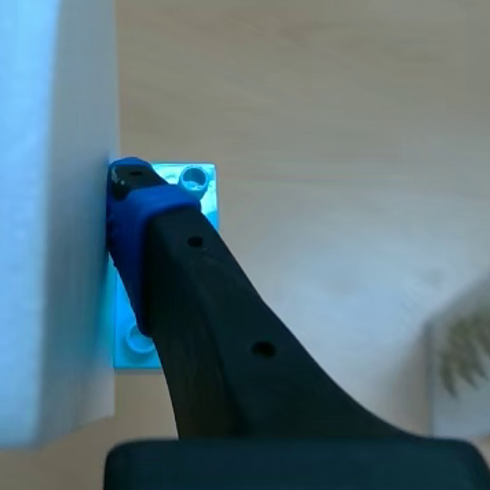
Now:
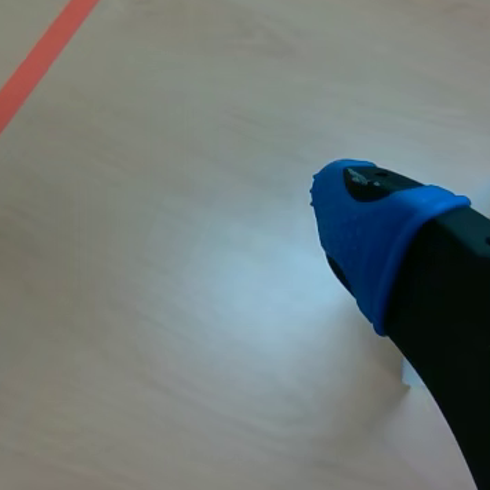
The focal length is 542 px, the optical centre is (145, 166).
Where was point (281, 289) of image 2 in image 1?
hidden
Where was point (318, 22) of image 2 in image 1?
[190, 84]
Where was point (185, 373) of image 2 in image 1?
out of view
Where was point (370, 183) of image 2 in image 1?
on the gripper
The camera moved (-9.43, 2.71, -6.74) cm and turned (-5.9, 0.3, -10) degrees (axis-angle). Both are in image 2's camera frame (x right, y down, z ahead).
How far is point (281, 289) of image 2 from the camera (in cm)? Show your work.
Same point in image 1: hidden, so can't triangulate
Estimated depth ≈ 31.8 cm
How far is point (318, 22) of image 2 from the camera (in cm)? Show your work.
Same point in image 1: (190, 84)
Lens distortion: small
Corrected for the turn = (190, 84) rotated by (5.9, -0.3, 10) degrees = (207, 35)
Shift in x = 207 - 318 = -111 px
Pixels from centre = 207 - 145 = 62 px
Depth = (focal length · move right - pixels from centre · move ahead) / shift = (542 · (-9.43) - 62 · (-6.74)) / (-111) = (-5111.06 - (-417.88)) / (-111) = -4693.18 / (-111) = 42.3 cm
